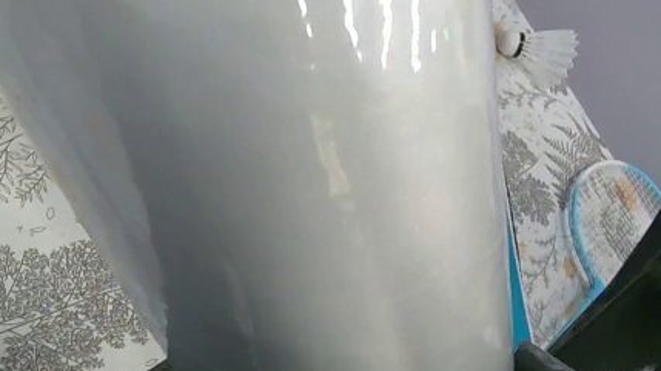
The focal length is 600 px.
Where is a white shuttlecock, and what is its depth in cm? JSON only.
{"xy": [547, 51], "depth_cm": 65.5}
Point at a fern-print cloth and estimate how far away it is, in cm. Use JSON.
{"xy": [6, 320], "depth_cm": 31.0}
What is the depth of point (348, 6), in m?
0.060
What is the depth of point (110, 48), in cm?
6.0
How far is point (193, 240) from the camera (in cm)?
7.5
